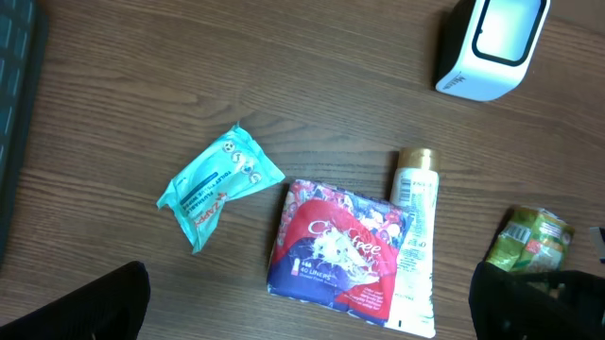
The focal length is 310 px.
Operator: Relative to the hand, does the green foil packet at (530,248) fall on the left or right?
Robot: right
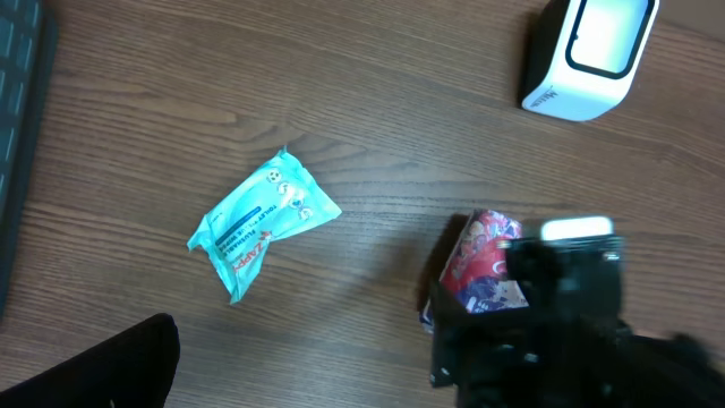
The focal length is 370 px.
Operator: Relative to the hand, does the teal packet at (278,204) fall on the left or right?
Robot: left
